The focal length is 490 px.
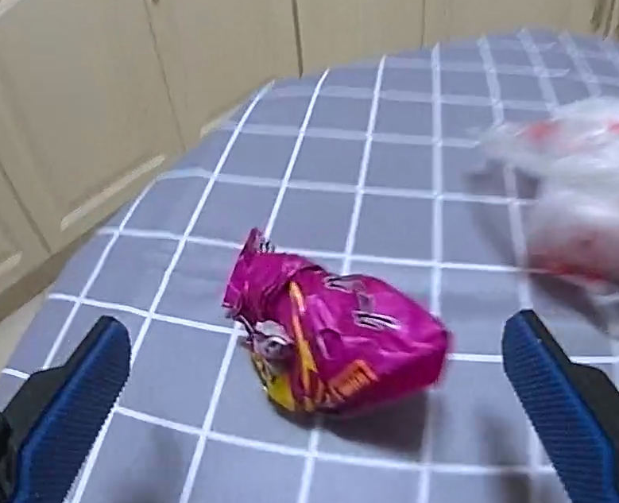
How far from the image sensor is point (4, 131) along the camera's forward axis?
0.801 metres

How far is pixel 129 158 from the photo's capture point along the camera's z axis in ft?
3.506

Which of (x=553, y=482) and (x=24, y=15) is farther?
(x=24, y=15)

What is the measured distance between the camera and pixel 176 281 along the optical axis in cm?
18.5

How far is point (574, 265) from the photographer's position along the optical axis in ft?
0.511

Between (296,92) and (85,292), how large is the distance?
0.159m

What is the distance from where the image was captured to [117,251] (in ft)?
0.646

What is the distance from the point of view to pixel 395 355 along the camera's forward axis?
0.126m

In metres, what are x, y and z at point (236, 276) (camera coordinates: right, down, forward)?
(-0.025, 0.009, 0.166)

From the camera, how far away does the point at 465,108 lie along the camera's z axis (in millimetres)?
244

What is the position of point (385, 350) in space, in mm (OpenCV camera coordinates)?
(20, 27, 127)

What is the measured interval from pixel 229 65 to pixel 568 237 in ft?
3.719

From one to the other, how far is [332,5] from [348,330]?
3.769 feet

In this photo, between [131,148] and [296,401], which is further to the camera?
[131,148]

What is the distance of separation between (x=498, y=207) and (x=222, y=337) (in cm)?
12.3

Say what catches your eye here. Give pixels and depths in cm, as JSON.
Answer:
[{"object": "pink wrapper", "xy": [338, 342], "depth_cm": 12.9}]

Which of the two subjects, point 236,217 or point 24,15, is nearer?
point 236,217

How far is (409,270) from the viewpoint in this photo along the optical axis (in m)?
0.179
